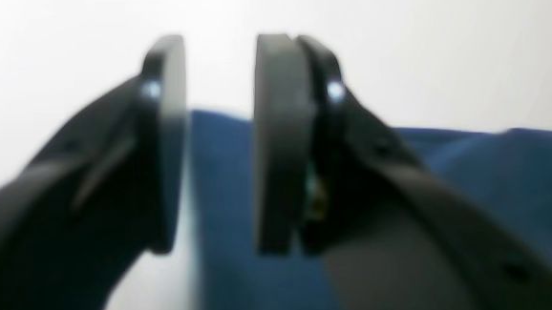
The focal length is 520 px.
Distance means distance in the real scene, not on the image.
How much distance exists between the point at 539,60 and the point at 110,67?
30.7cm

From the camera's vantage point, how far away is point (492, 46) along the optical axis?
34.6cm

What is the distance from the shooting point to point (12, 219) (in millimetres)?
65

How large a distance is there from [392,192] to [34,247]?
0.162 feet

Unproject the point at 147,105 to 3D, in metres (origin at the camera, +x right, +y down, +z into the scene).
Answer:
(-0.023, -0.009, 0.089)

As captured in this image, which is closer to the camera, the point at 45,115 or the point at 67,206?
the point at 67,206

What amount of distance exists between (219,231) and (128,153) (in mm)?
117

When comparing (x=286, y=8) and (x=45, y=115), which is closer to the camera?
(x=45, y=115)

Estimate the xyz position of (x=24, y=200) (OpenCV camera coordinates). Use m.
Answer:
(-0.034, 0.006, 0.068)

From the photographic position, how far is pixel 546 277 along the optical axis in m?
0.065

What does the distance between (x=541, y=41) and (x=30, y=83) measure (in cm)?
35.4

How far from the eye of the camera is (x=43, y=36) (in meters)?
0.182

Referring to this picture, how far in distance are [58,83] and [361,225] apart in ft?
0.450

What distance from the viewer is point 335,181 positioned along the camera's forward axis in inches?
3.65

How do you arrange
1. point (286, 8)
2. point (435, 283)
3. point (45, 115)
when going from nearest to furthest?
1. point (435, 283)
2. point (45, 115)
3. point (286, 8)

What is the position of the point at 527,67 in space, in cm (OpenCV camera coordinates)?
(16.9, -6.1, 36.4)

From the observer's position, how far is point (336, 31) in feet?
0.882

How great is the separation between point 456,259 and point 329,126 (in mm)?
34

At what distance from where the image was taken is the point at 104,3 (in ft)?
0.655

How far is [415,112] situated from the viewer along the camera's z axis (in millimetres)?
285

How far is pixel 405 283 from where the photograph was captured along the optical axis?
7.6 cm

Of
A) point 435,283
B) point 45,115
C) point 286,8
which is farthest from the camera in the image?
point 286,8

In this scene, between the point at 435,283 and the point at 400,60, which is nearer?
the point at 435,283
